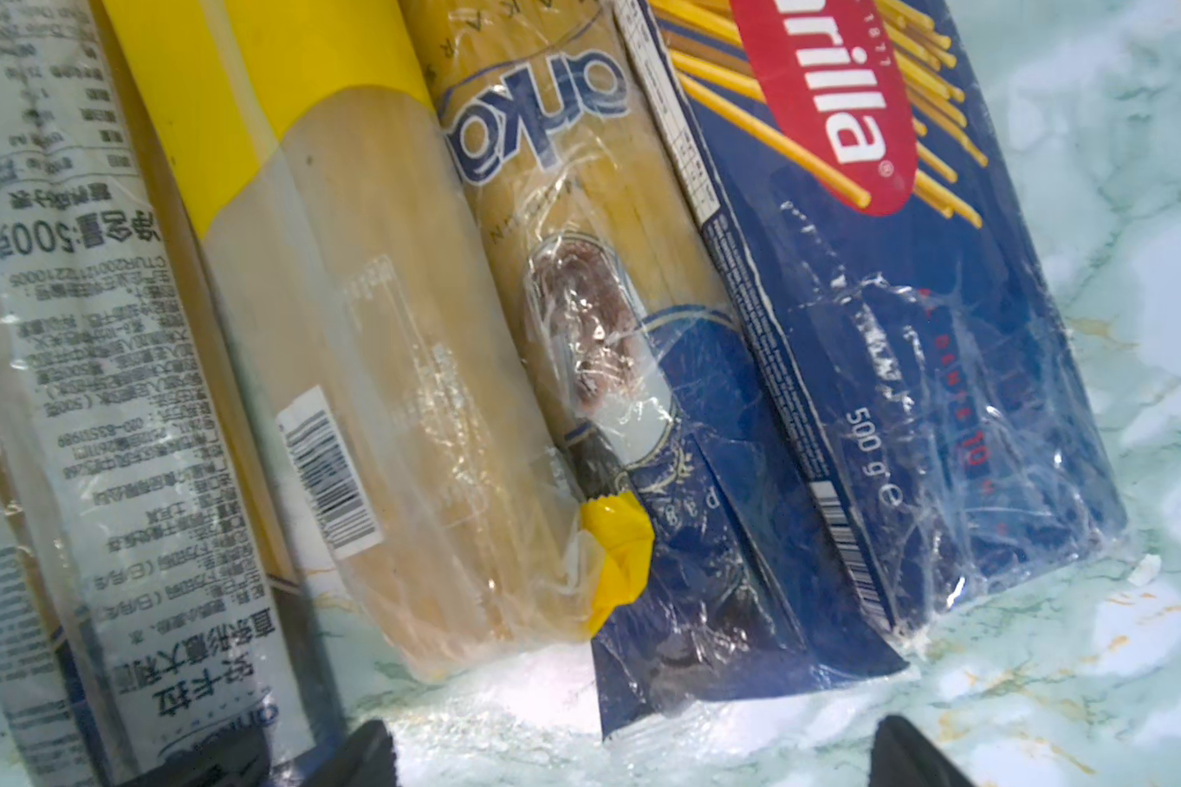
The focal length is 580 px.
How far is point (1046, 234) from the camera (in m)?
0.17
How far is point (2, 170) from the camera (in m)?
0.14
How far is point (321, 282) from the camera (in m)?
0.13
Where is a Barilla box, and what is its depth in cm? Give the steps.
Position in the image: (783, 15)
Edges: (726, 280), (1004, 170)
Apparent size = √((1004 - 726)² + (280 - 170)²) = 299 px
Actual size ≈ 6.9 cm
Distance from the camera = focal length · actual size / apparent size = 580 · 6.9 / 299 = 13.4 cm
